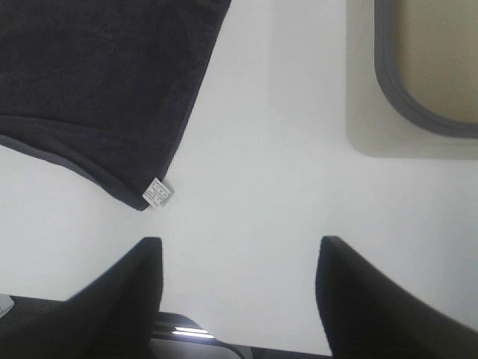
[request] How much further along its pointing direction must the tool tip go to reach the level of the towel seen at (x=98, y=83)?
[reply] 35.8 cm
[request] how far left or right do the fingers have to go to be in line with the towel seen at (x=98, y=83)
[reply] 16.1 cm left
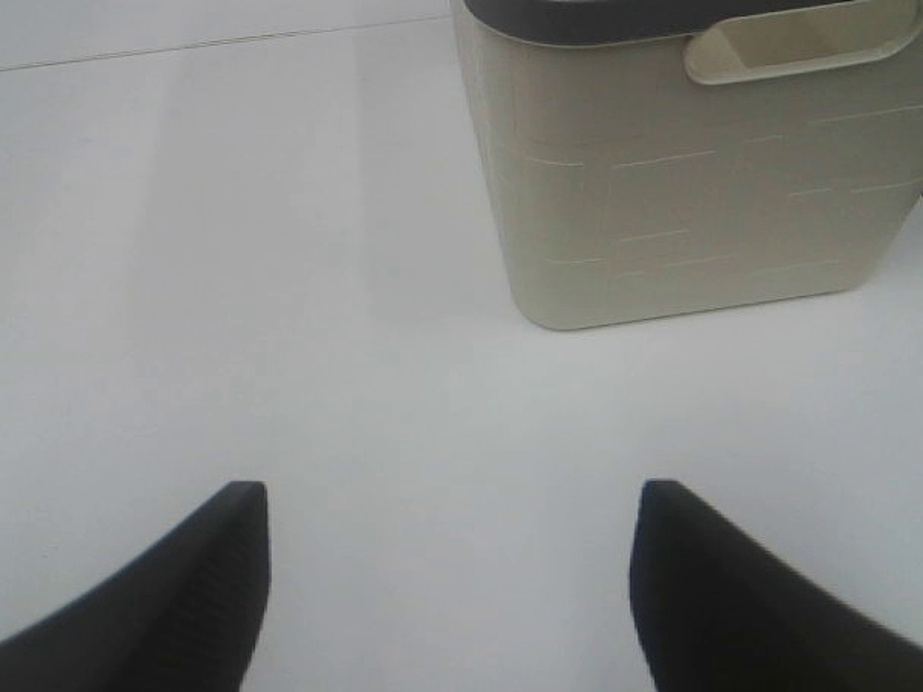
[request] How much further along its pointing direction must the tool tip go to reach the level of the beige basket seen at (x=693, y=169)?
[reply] 24.1 cm
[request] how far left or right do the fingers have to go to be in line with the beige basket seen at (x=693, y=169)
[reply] 11.4 cm right
